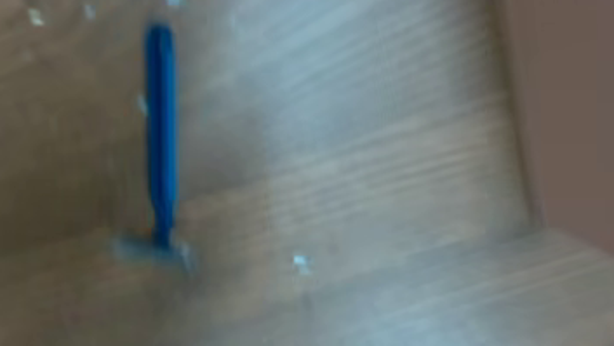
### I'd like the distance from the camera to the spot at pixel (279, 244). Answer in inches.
11.5 in

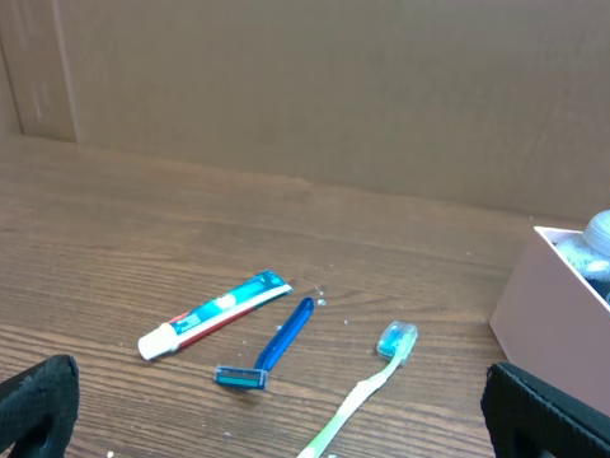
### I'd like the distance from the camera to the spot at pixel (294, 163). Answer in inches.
23.9 in

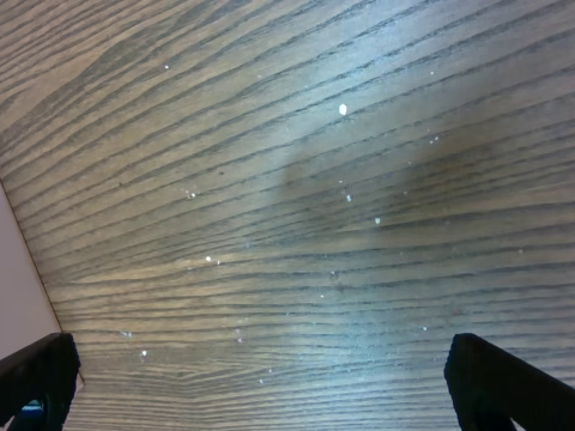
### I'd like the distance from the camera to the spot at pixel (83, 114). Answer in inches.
8.1 in

